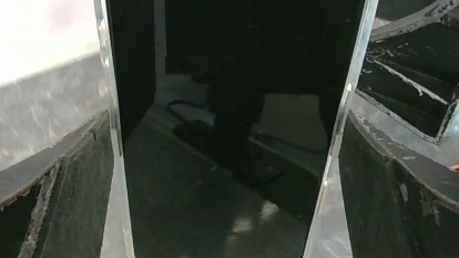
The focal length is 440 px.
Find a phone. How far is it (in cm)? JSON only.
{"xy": [235, 16], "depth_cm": 11.8}
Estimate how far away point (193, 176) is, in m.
0.150
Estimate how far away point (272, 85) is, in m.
0.130
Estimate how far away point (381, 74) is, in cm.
22.4
